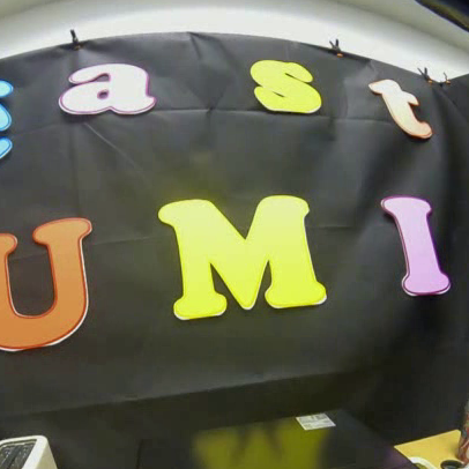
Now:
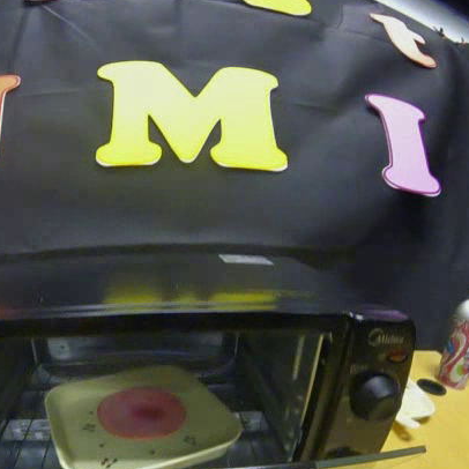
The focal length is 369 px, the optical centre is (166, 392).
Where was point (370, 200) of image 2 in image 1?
[393, 313]
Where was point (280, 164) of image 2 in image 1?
[320, 297]
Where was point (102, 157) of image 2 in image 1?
[179, 311]
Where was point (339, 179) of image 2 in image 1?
[367, 300]
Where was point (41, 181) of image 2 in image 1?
[133, 336]
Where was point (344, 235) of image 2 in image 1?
[374, 348]
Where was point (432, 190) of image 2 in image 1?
[443, 286]
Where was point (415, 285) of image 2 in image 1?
[436, 375]
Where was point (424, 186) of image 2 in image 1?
[436, 286]
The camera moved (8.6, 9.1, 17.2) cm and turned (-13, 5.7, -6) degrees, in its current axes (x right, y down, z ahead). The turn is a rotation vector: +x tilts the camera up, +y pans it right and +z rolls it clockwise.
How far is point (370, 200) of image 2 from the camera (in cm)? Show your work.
Same point in image 1: (393, 313)
Lens distortion: too large to triangulate
Depth by eye ≈ 51.2 cm
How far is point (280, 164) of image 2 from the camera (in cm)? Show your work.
Same point in image 1: (320, 297)
Lens distortion: too large to triangulate
Depth by eye ≈ 48.0 cm
